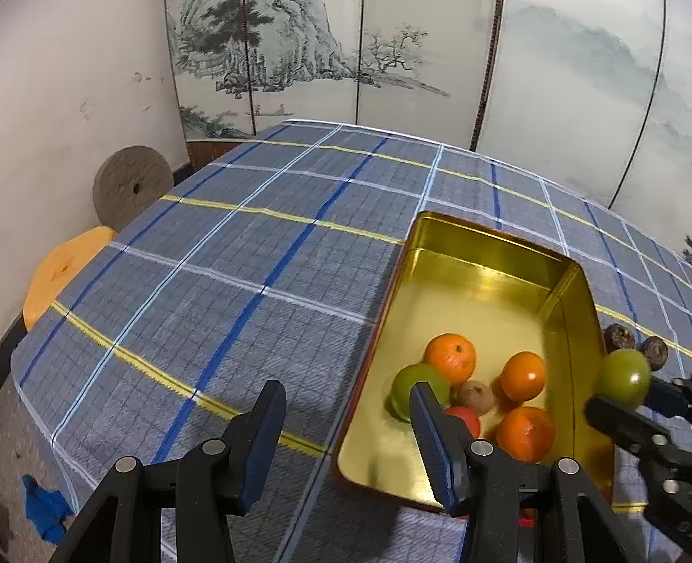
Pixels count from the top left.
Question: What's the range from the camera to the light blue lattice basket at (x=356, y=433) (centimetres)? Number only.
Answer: Not in view.

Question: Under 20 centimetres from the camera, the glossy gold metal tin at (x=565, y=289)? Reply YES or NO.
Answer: NO.

